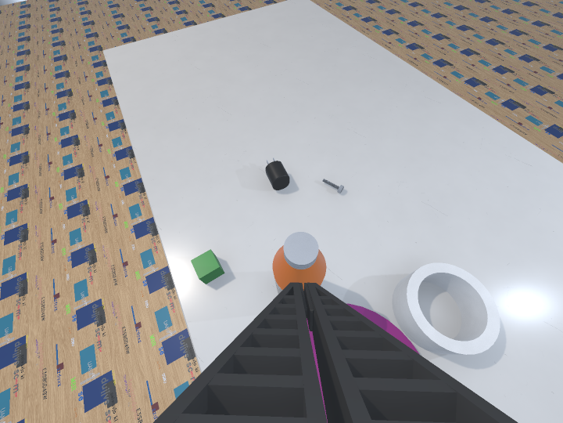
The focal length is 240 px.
depth of the bolt at pixel x=335, y=186
[A] 11.6 cm [B] 22.0 cm [C] 6.1 cm [D] 41.9 cm
D
Depth of pixel x=291, y=184 from the viewer?
[A] 43.5 cm [B] 25.9 cm [C] 73.1 cm
A
Estimate the camera's range to the charger at pixel x=277, y=175.
[A] 25.0 cm [B] 40.0 cm
B
What depth does the camera see pixel x=80, y=175 at?
[A] 383.4 cm [B] 231.1 cm [C] 139.3 cm
C
farther from camera: the bottle at pixel x=300, y=259 or the block at pixel x=207, y=267?
[A] the block [B] the bottle
A
how far apart the charger at pixel x=277, y=175 and the bottle at pixel x=300, y=259
[A] 6.4 cm [B] 3.4 cm [C] 22.8 cm [D] 12.0 cm
C
Kindly provide the distance between the bolt at pixel x=335, y=186 and pixel x=550, y=197.
[A] 36.4 cm [B] 17.8 cm [C] 74.3 cm
A
